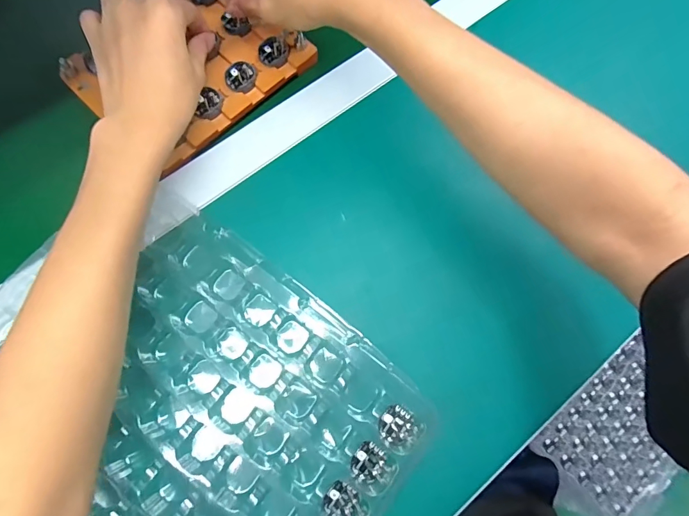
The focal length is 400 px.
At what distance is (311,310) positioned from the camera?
310 mm

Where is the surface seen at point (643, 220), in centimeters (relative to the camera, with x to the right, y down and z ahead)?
(15.8, -2.0, 22.6)

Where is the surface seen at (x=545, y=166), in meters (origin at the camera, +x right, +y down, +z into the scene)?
(0.119, -0.055, 0.248)

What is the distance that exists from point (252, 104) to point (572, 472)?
2.188 feet

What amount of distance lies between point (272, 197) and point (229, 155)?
5.2 centimetres

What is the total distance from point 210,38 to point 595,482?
0.759m

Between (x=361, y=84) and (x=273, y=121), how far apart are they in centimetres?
8.8

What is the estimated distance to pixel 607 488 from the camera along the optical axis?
0.612 meters

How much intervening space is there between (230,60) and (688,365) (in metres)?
0.393

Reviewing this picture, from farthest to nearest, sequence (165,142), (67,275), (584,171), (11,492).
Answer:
(165,142)
(584,171)
(67,275)
(11,492)

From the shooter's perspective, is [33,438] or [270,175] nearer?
[33,438]

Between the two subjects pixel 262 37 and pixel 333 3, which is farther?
pixel 262 37

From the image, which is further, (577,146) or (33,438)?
(577,146)

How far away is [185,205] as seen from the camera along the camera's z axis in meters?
0.322

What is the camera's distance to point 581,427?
2.088 feet

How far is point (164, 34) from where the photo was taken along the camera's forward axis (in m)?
0.270

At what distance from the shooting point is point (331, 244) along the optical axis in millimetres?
370

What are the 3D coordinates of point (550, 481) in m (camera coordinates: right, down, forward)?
(0.211, 0.231, 0.431)

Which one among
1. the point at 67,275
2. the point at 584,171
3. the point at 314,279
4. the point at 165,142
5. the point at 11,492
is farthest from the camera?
the point at 314,279

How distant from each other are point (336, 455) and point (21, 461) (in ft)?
0.599

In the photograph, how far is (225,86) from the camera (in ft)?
1.167

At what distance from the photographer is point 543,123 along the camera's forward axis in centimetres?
24.1

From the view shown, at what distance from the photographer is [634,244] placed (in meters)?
0.231
